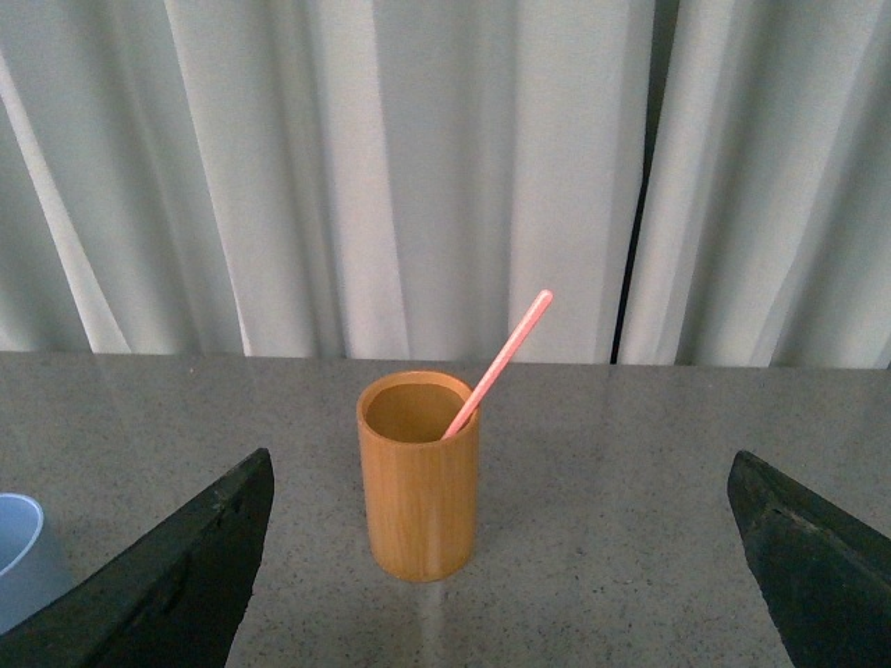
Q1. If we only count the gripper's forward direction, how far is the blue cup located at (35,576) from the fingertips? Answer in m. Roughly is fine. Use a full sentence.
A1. The blue cup located at (35,576) lies ahead of the gripper tips, along the gripper axis, by 0.12 m.

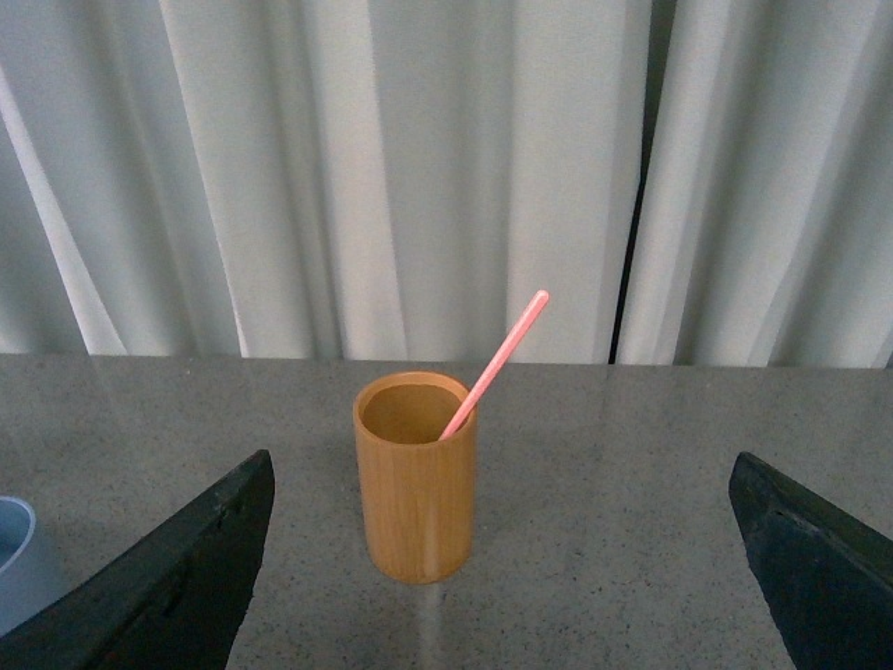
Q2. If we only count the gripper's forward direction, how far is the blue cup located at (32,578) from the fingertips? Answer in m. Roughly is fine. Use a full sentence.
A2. The blue cup located at (32,578) lies ahead of the gripper tips, along the gripper axis, by 0.12 m.

